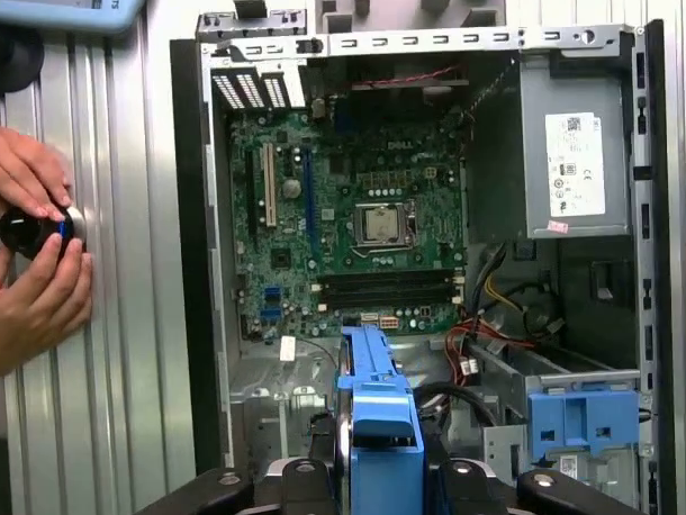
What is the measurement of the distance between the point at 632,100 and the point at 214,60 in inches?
12.40

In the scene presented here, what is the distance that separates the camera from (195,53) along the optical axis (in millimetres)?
319

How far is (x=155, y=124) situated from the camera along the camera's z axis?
490mm

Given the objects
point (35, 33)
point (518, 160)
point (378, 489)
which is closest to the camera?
point (378, 489)

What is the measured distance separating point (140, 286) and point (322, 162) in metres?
0.243

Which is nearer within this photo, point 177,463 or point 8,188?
point 8,188

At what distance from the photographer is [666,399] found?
0.330 metres

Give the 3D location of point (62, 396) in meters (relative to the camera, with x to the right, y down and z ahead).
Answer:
(-0.314, 0.155, 0.490)

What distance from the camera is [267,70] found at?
1.160ft

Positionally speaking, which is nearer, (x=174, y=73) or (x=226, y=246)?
(x=174, y=73)

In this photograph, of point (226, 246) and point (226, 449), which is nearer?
point (226, 449)

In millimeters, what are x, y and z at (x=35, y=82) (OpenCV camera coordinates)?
(-339, -193, 488)

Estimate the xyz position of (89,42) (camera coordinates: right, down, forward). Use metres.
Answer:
(-0.278, -0.236, 0.487)

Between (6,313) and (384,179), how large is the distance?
39.6 cm

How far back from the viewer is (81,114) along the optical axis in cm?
48.7

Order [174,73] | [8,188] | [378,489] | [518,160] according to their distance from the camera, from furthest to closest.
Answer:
[8,188], [518,160], [174,73], [378,489]

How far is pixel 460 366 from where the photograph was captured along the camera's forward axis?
0.455 meters

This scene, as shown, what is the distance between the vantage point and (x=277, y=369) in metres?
0.417

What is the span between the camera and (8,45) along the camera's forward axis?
1.529ft

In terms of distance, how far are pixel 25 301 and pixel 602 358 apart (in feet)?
1.792

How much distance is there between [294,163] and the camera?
0.473 meters

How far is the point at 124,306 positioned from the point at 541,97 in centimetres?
45.9

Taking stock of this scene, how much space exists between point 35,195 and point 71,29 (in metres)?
0.176
